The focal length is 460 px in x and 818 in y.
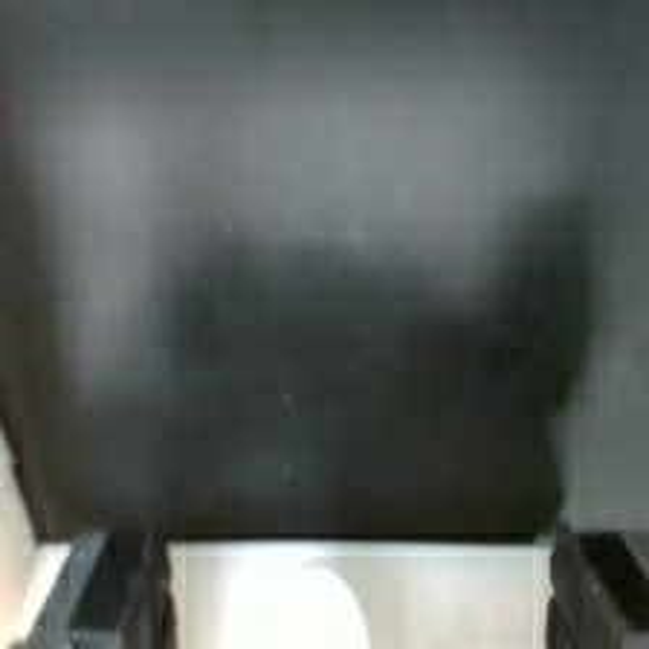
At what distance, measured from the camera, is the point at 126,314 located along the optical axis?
0.080m

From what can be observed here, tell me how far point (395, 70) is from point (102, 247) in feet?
0.162

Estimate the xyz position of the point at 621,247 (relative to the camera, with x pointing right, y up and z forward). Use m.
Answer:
(0.050, 0.007, 0.078)

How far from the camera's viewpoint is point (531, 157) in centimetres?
7.2

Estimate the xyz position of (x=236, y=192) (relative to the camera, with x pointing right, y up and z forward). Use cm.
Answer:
(-1.5, 1.1, 7.2)

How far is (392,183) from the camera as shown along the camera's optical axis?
0.073 meters

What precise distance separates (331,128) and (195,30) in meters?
0.021

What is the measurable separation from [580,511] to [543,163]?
5.5 cm

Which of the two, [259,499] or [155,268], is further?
[259,499]

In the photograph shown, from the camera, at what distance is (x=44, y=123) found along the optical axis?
0.067 meters

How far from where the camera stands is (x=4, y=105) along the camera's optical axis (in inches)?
2.61

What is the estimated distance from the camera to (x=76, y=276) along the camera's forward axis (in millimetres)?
77

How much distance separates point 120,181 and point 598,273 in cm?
8.0

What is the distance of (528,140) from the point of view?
71mm

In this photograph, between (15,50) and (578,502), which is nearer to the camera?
(15,50)

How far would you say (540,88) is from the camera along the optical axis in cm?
6.8

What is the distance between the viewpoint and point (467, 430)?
9.3 centimetres

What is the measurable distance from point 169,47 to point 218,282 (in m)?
0.023

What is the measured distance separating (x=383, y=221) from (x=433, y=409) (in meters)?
0.028

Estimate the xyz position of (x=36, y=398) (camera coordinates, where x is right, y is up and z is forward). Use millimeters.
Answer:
(-55, -8, 87)

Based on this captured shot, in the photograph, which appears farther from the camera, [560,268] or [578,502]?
[578,502]
